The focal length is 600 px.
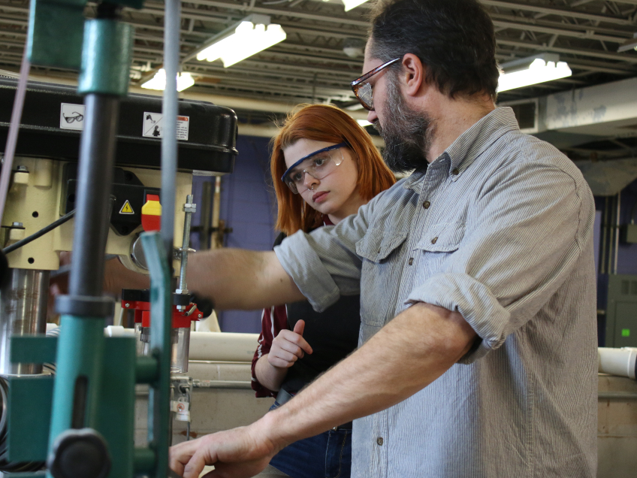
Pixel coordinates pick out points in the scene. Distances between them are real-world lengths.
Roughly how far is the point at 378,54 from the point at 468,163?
31cm

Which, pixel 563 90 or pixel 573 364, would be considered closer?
pixel 573 364

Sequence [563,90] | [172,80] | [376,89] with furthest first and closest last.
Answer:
[563,90]
[376,89]
[172,80]

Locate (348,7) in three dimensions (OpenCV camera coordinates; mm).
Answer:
(160, -1247, 3229)

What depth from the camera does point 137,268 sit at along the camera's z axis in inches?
41.3

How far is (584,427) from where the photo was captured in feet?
3.32

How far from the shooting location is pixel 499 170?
978 millimetres

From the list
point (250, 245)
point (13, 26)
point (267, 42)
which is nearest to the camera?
point (267, 42)

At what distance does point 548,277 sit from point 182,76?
476 cm

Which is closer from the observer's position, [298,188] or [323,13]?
[298,188]

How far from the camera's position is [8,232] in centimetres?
98

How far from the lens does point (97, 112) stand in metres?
0.42

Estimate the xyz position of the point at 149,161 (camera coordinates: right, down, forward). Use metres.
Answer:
(-0.29, -0.13, 1.03)

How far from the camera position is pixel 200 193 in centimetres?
689

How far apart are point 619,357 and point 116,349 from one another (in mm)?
2517

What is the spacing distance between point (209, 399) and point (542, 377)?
1.43 m

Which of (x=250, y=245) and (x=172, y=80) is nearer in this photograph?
(x=172, y=80)

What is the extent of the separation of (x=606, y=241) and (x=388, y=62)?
23.1 feet

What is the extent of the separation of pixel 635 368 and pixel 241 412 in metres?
1.57

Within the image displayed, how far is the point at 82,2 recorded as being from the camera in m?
0.45

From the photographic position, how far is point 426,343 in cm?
80

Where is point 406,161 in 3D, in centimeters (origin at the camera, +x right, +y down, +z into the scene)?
(19, -17, 130)

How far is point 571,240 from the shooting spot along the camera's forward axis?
906mm
